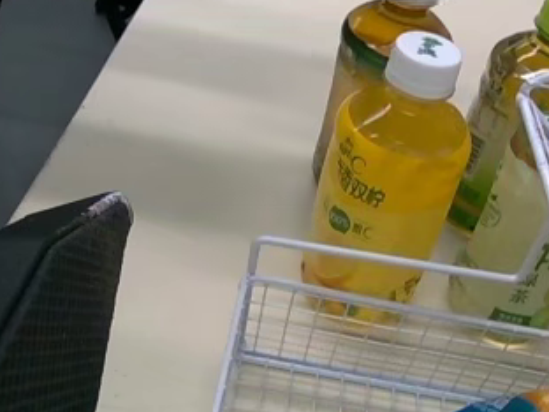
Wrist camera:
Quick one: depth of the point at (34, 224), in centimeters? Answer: The point at (34, 224) sits about 8.5 cm away.
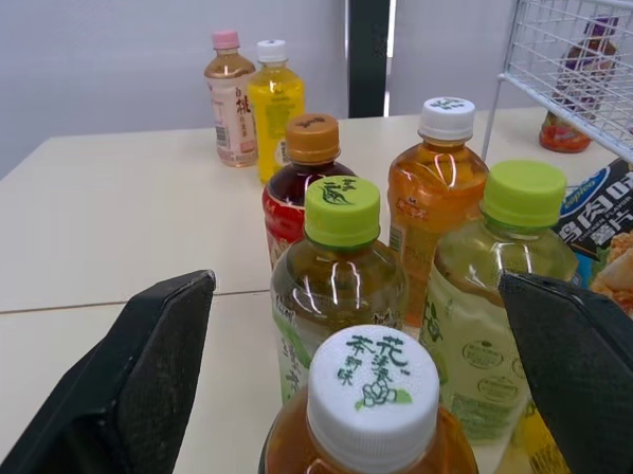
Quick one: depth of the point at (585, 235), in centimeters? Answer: The point at (585, 235) sits about 27.1 cm away.
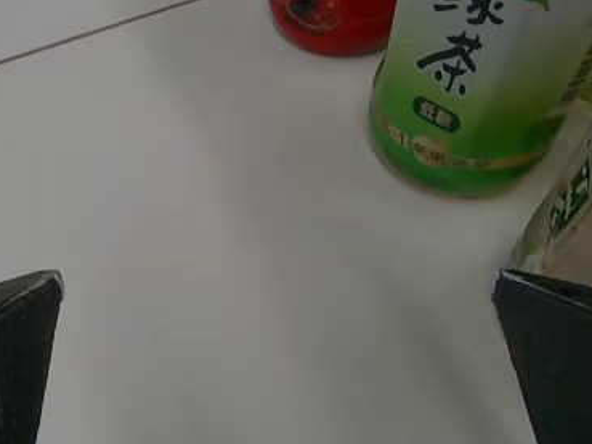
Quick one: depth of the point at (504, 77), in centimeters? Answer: The point at (504, 77) sits about 18.2 cm away.
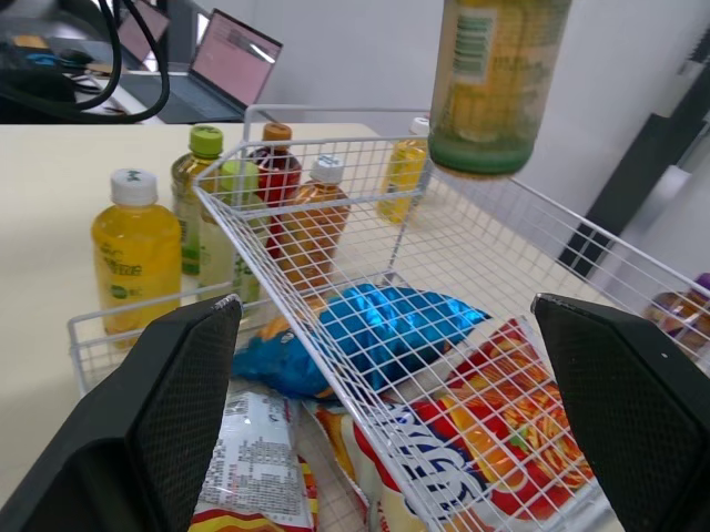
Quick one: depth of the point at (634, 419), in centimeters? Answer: The point at (634, 419) sits about 6.9 cm away.
